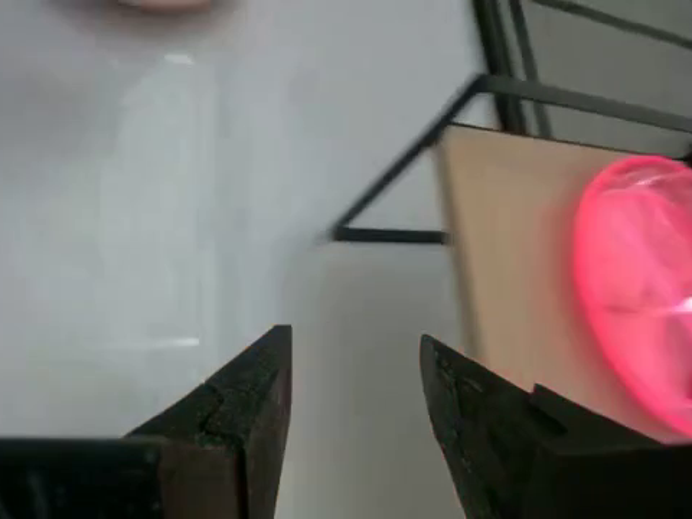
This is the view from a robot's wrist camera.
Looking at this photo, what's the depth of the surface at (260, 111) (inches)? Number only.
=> 14.8
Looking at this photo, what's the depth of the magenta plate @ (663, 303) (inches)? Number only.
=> 10.7
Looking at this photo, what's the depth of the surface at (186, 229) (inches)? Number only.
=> 12.6
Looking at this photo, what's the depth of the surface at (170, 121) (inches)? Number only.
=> 13.4
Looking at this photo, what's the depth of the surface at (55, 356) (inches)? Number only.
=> 10.4
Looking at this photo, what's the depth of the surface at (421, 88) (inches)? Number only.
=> 18.2
